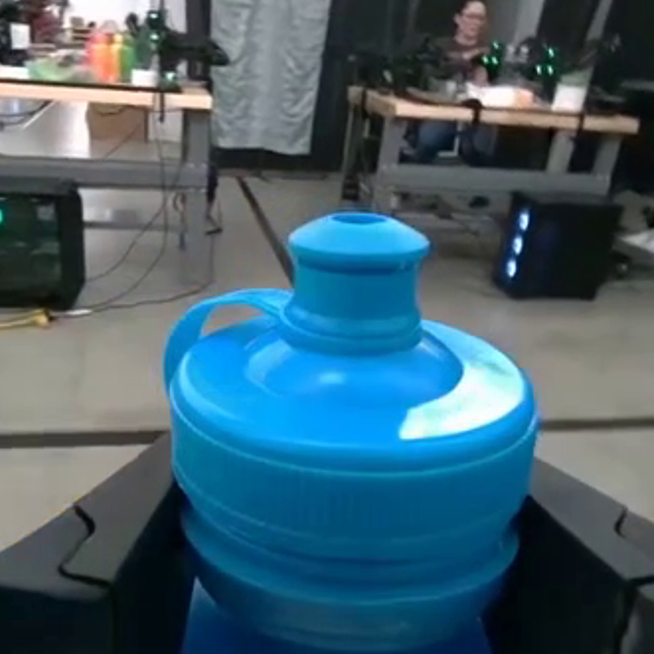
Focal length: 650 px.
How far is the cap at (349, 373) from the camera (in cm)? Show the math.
True size ≈ 5.2 cm
Edges: (337, 214), (370, 647)
Size in the image = √((370 − 337)² + (647 − 214)²) = 434 px
Depth = focal length × true size / size in the image = 650 × 5.2 / 434 = 7.8 cm
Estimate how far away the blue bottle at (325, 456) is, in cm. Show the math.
True size ≈ 4.3 cm
Edges: (172, 456), (532, 456)
Size in the image = 532 − 172 = 360 px
Depth = focal length × true size / size in the image = 650 × 4.3 / 360 = 7.8 cm
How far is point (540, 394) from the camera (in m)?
2.326
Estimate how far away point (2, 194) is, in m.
2.413
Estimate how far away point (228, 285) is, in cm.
301.9
